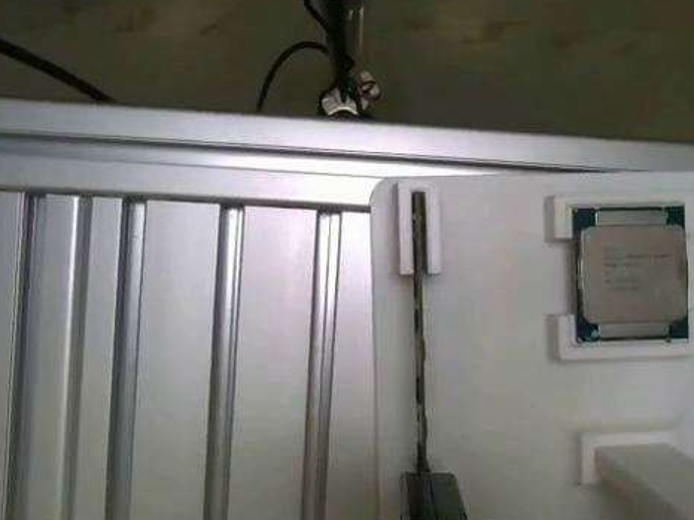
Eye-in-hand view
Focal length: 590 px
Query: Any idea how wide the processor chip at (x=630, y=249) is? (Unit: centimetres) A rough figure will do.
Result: 4 centimetres
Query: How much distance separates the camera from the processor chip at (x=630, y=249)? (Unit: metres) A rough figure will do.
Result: 0.22 metres
